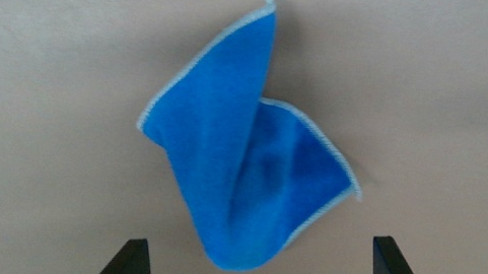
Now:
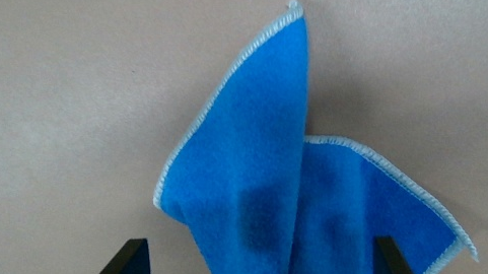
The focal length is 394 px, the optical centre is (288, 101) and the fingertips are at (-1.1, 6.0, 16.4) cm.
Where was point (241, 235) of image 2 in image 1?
[205, 160]
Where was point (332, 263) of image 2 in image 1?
[263, 187]
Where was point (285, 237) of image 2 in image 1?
[235, 166]
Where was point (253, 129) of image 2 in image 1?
[225, 90]
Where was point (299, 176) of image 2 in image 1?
[251, 126]
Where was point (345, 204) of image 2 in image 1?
[279, 150]
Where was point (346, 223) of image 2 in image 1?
[277, 163]
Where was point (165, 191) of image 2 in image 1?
[150, 120]
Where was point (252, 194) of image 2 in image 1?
[217, 134]
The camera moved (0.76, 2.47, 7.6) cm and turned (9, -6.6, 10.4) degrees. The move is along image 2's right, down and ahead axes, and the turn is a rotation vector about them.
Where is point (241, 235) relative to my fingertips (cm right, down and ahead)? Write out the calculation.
Same point in image 1: (205, 160)
Lens distortion: small
With the camera's turn undone = (205, 160) rotated by (-9, 6.6, -10.4) degrees = (267, 234)
Parallax in x = 267 − 241 = 26 px
Pixels from centre = 267 − 288 = -21 px
Depth = (focal length × move right − pixels from centre × move ahead) / parallax = (394 × 0.76 − (-21) × 7.6) / 26 = (299.44 − (-159.6)) / 26 = 459.04 / 26 = 17.7 cm
Right of the camera = (x − centre x) × depth / focal length = (241 − 288) × 17.7 / 394 = -2.1 cm
Down from the camera = (y − centre y) × depth / focal length = (235 − 101) × 17.7 / 394 = 6.0 cm
Offset = (right, down, depth) − fingertips = (-2.1, 6.0, 17.7) − (-1.1, 6.0, 16.4) = (-1.0, 0.0, 1.3) cm
Between the fingers? maybe
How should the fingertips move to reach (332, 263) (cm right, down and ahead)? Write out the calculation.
Same point in image 1: (263, 187)
Lens distortion: small
With the camera's turn undone = (263, 187) rotated by (-9, 6.6, -10.4) degrees = (331, 254)
Parallax in y = 254 − 263 = -9 px, too small to triangulate
Depth ≈ 19.1 cm
Right of the camera = (x − centre x) × depth / focal length = (332 − 288) × 19.1 / 394 = 2.1 cm
Down from the camera = (y − centre y) × depth / focal length = (263 − 101) × 19.1 / 394 = 7.9 cm
Offset = (right, down, depth) − fingertips = (2.1, 7.9, 19.1) − (-1.1, 6.0, 16.4) = (3.2, 1.9, 2.7) cm
Between the fingers? no
